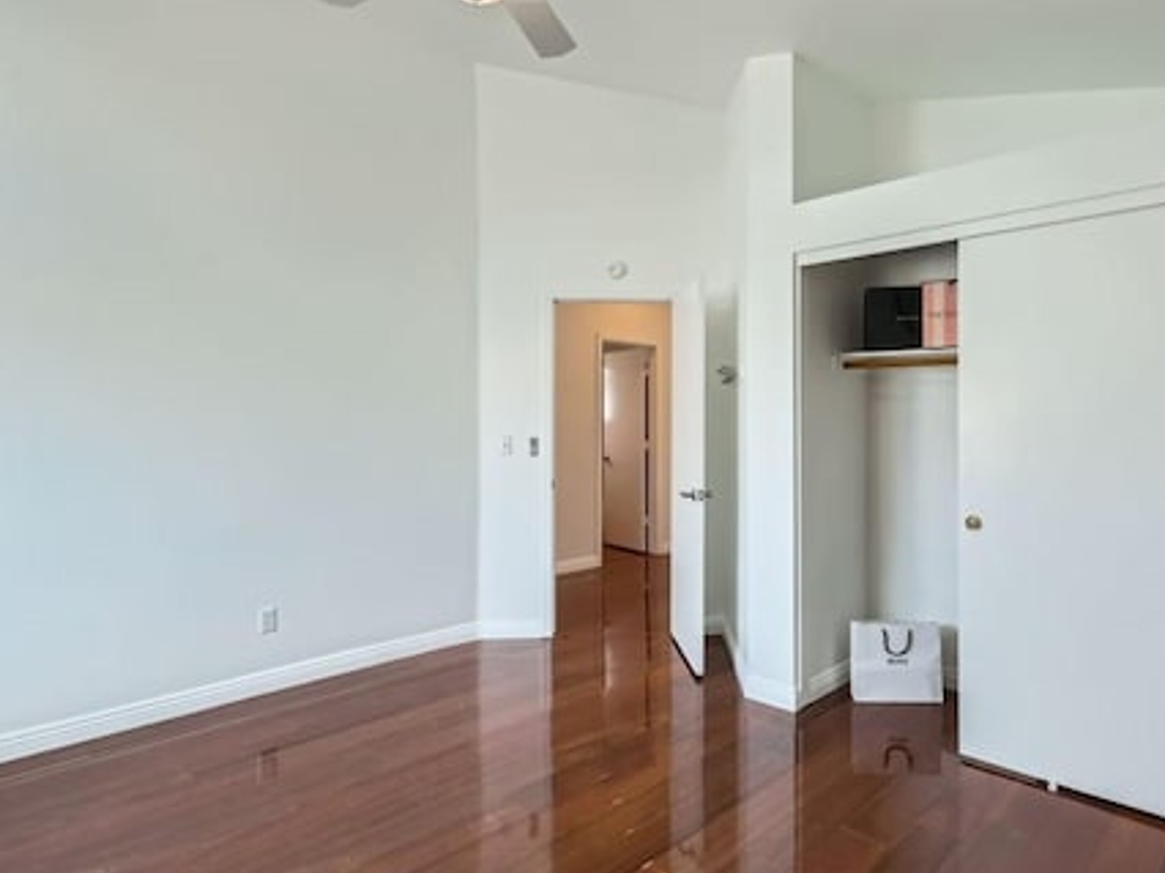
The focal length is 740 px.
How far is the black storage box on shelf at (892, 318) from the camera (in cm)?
317.1
